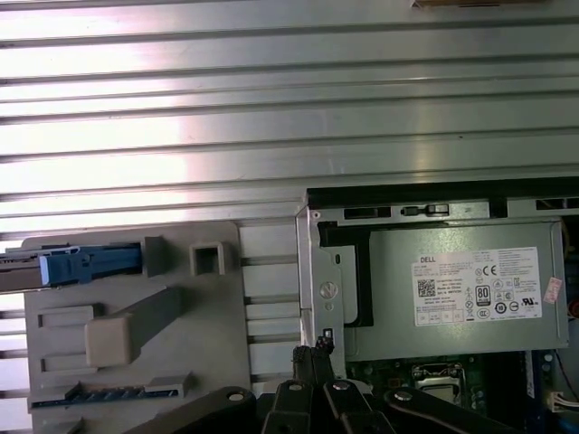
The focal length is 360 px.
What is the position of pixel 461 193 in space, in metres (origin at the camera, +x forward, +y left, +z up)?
(0.200, -0.097, 0.015)

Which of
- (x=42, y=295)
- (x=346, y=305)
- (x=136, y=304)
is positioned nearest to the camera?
(x=346, y=305)

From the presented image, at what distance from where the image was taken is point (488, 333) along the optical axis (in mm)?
210

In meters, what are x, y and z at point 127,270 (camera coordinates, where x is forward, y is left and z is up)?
(0.299, 0.136, -0.042)

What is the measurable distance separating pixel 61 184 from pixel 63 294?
111 millimetres

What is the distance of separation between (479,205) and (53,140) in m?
0.392

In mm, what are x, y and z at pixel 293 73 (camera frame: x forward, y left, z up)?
(371, -4, 153)

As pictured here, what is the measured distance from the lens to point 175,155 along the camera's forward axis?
0.366m

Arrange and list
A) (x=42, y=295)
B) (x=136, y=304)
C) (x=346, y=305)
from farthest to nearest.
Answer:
1. (x=42, y=295)
2. (x=136, y=304)
3. (x=346, y=305)

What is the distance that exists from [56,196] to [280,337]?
27.0cm

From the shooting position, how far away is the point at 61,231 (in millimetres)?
361

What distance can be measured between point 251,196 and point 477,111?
0.831ft

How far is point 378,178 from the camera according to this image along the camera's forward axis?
0.370m

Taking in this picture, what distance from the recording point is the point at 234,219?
365mm

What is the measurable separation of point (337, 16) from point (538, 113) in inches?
9.30

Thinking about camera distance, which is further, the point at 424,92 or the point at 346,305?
the point at 424,92

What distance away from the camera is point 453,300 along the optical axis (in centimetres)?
21.0

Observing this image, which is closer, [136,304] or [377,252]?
[377,252]

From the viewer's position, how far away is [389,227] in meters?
0.207

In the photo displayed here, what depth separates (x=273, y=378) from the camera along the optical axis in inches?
14.24

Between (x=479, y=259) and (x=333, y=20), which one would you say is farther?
(x=333, y=20)

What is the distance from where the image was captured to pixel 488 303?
8.28 inches

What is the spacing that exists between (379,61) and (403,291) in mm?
267
